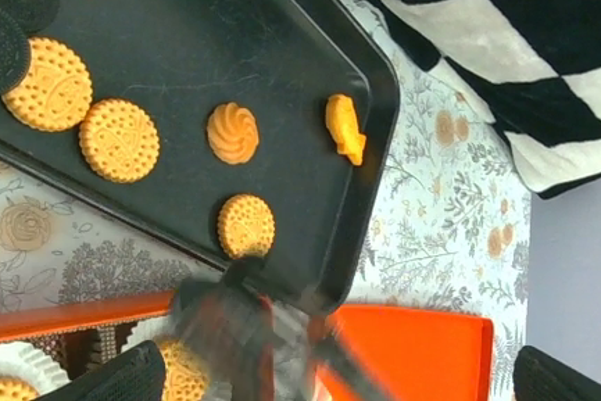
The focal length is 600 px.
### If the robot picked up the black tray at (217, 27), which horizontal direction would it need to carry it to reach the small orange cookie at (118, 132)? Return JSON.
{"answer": "left"}

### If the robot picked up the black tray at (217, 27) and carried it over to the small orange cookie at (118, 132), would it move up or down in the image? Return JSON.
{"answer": "down"}

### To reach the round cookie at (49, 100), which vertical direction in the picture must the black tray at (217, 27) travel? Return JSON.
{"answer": "down"}

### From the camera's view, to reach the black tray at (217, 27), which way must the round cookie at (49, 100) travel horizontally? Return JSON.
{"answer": "right"}

